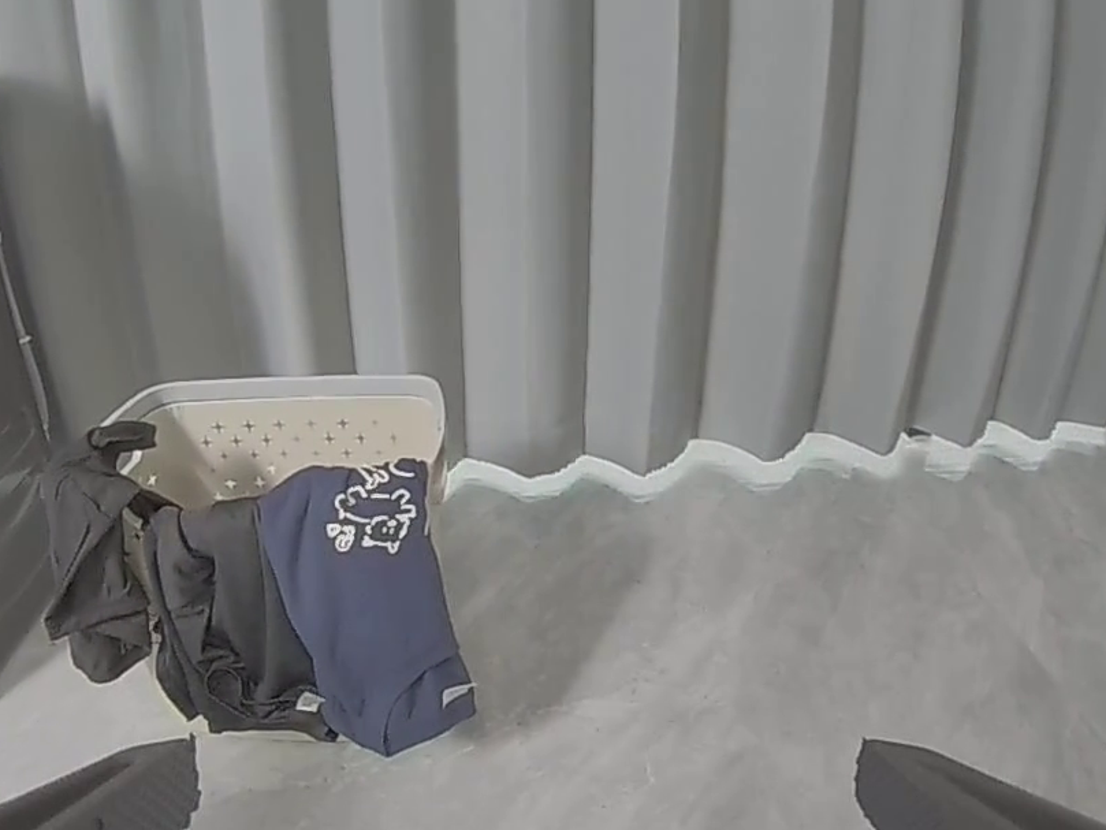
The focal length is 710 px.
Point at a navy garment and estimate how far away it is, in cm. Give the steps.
Position in the image: (350, 549)
Endpoints: (293, 623), (443, 593)
Span in the image = sqrt((443 - 293)^2 + (623 - 593)^2) = 153 px
True span: about 13.3 cm
Distance = focal length * true span / span in the image = 710 * 13.3 / 153 = 61.7 cm
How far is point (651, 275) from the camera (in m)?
1.107
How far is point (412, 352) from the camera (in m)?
1.131
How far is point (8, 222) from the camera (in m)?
0.979
